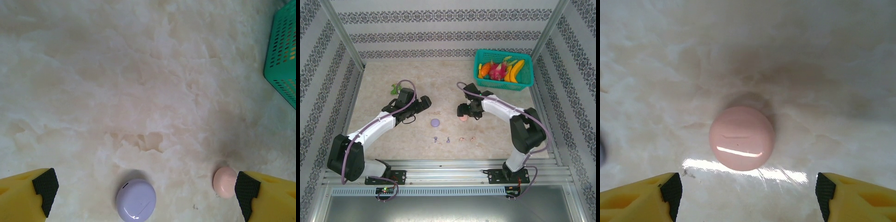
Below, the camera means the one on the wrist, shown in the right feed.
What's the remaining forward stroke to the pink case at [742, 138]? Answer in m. approximately 0.039 meters
